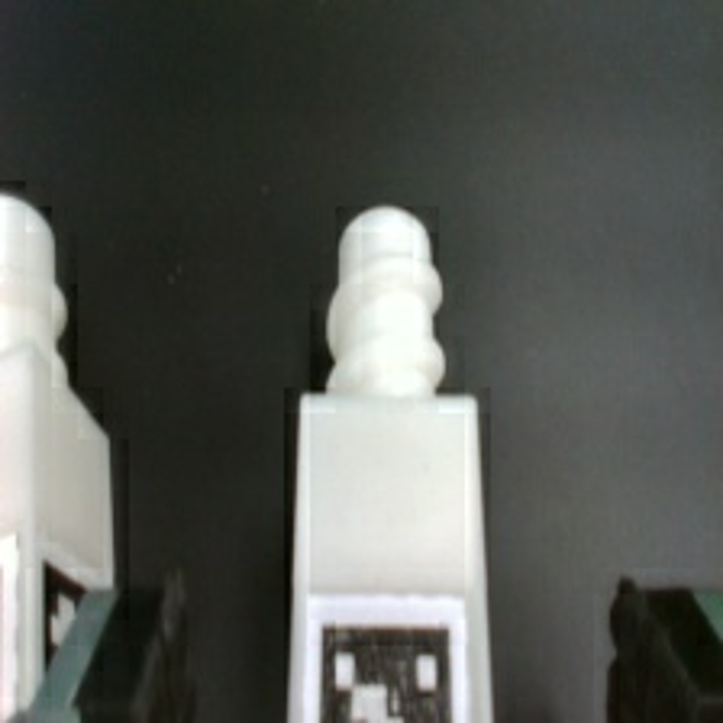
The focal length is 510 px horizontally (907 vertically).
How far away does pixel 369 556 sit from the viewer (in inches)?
3.17

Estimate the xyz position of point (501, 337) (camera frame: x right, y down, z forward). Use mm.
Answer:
(33, -3, 123)

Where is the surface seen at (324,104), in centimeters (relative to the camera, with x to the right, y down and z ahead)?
(-1.2, -3.9, 14.0)

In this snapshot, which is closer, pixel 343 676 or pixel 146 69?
pixel 343 676

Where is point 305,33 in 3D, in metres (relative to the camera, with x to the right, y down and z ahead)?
(-0.018, -0.052, 0.146)

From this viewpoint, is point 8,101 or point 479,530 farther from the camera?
point 8,101

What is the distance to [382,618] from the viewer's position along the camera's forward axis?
78 millimetres

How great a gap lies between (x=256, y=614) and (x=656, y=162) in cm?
12.0

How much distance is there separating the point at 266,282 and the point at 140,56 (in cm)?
5.6

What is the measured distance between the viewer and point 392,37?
146 millimetres

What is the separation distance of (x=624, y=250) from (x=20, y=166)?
157mm

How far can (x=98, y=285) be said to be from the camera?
0.417 feet

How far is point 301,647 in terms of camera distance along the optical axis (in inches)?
3.06

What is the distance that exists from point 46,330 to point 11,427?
0.073 feet

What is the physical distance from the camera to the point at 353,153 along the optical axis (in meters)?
0.14

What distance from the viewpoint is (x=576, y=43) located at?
14.5 centimetres

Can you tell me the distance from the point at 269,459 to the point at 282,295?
0.02 meters

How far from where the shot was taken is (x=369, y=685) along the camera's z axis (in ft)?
0.25

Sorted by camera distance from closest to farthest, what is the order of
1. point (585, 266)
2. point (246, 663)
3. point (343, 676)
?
point (343, 676)
point (246, 663)
point (585, 266)

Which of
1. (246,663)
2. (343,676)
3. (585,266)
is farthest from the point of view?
(585,266)

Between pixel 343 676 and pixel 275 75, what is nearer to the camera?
pixel 343 676

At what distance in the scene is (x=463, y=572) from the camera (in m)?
0.08

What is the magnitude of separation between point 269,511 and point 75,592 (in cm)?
3.8
